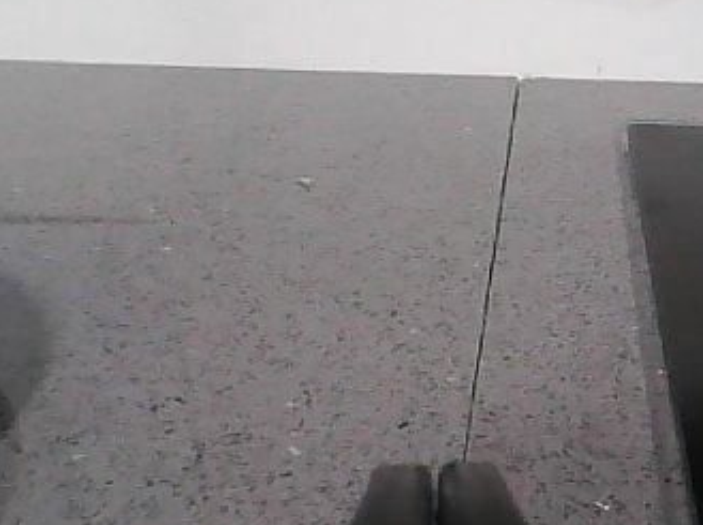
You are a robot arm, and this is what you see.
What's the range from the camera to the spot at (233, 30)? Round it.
67 cm
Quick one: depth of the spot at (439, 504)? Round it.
10 cm
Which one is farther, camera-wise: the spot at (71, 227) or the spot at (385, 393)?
the spot at (71, 227)
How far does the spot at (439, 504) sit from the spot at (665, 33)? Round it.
57 cm
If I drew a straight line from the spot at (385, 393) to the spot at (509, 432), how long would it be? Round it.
4 cm
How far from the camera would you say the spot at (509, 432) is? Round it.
30 cm
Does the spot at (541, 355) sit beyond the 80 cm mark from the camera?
no
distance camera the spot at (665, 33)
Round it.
62 cm
